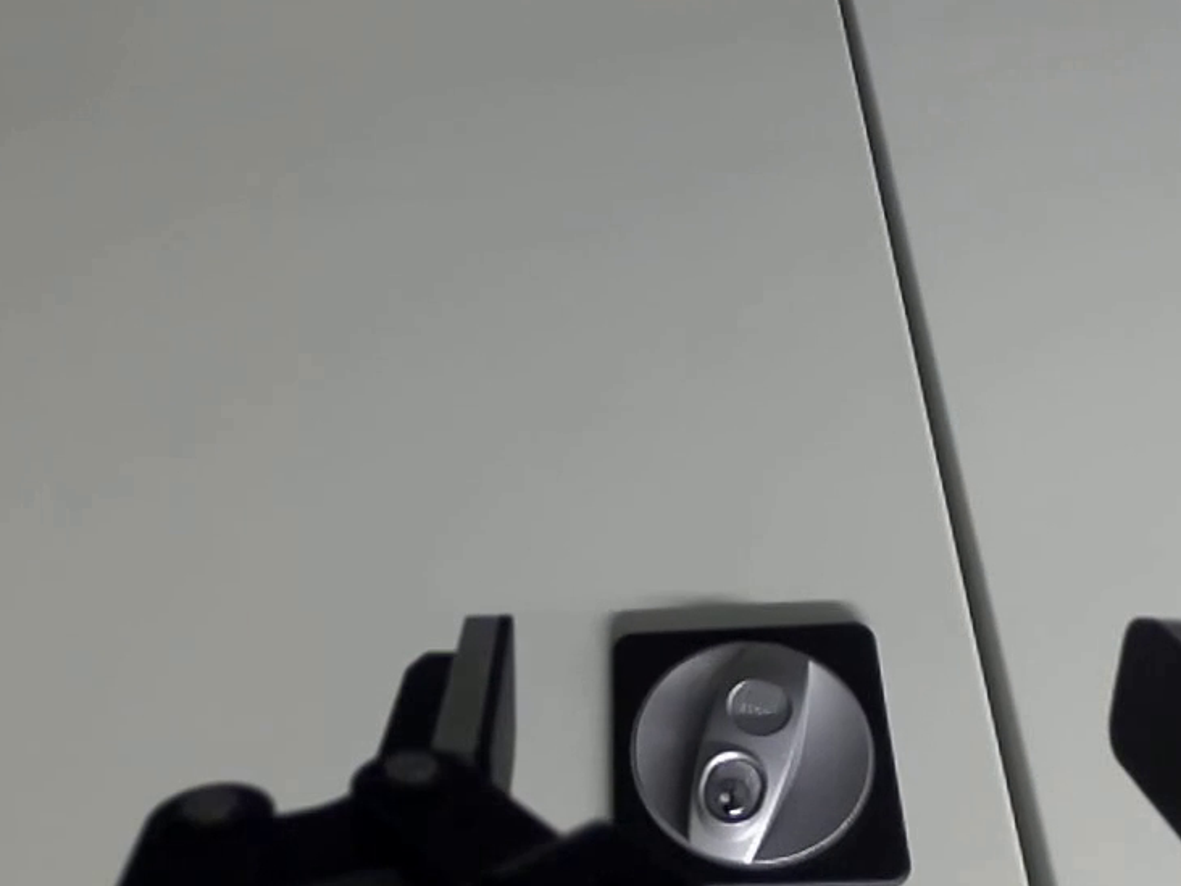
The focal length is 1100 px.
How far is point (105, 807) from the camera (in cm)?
36.2
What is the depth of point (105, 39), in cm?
62.6
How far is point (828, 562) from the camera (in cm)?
38.6
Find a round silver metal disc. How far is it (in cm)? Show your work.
Position in the image: (755, 736)
Edge pixels: (637, 716), (867, 793)
Size in the image = √((867 - 637)² + (793 - 716)²) = 243 px
Actual size ≈ 7.4 cm
Depth = focal length · actual size / size in the image = 1100 · 7.4 / 243 = 33.5 cm
